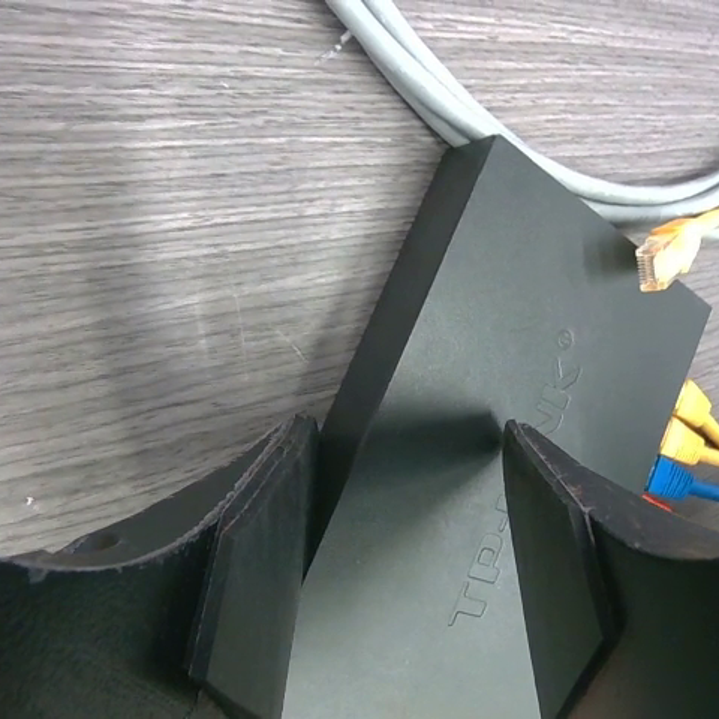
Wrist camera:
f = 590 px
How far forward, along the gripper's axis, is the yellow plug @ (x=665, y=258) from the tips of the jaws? Approx. 4.5cm
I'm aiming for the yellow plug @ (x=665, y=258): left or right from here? Right
